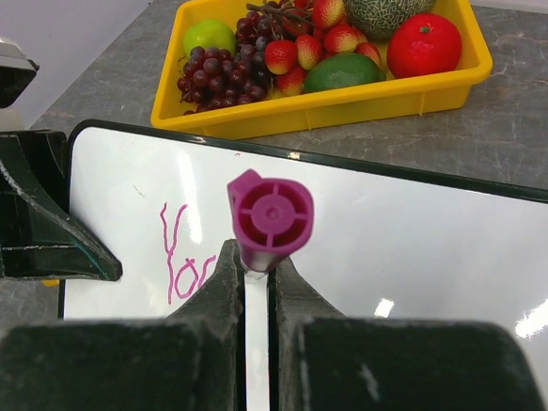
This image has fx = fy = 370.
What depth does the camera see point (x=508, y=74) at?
From where the picture was taken, point (x=508, y=74) is about 42.4 centimetres away.

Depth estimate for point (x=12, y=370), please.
The estimated depth of point (x=12, y=370) from the camera is 3.4 centimetres.

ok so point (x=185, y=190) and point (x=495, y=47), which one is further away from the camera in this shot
Measured from the camera, the farther of point (x=185, y=190) and point (x=495, y=47) is point (x=495, y=47).

